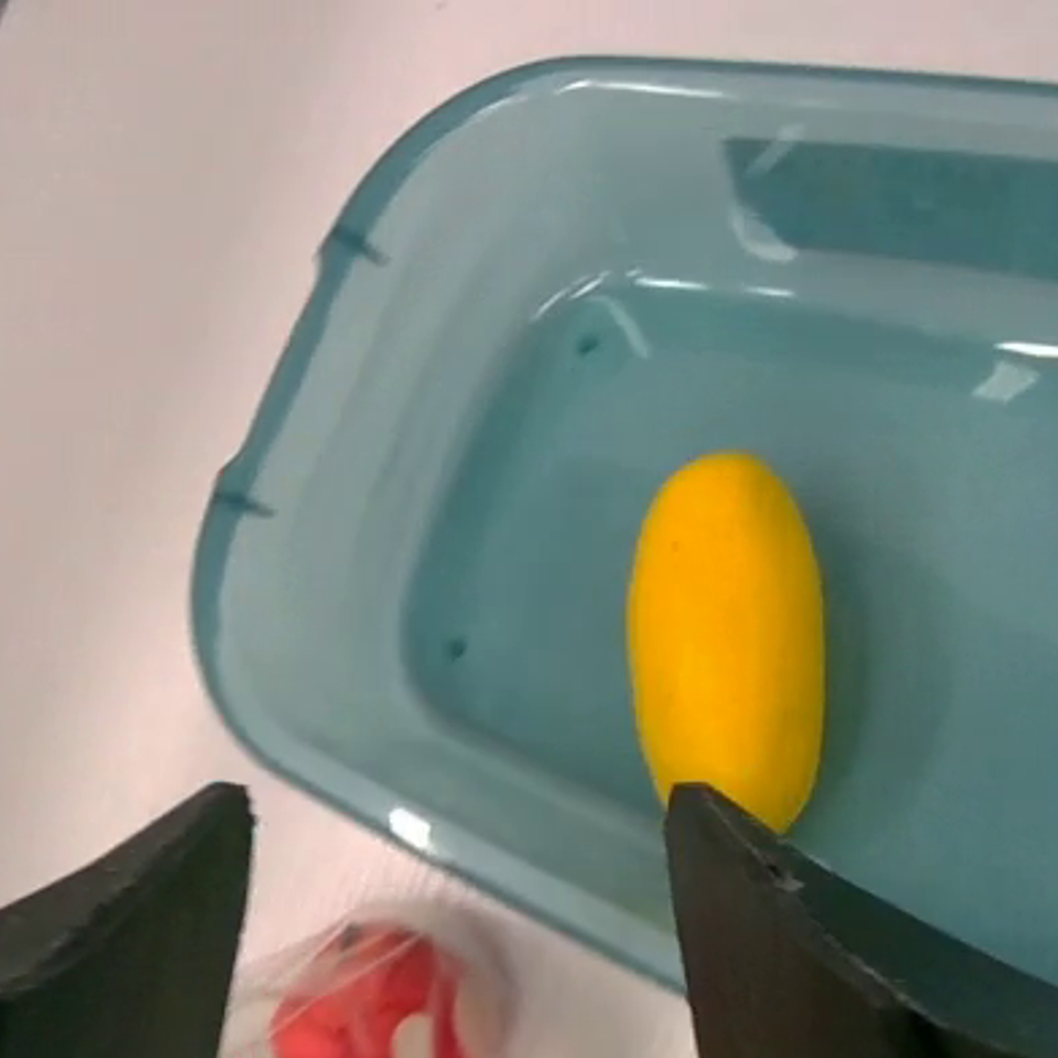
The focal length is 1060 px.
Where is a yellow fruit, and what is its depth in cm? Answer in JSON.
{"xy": [726, 637], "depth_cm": 30.3}
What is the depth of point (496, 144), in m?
0.359
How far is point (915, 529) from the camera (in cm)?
34.2
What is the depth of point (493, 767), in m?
0.382
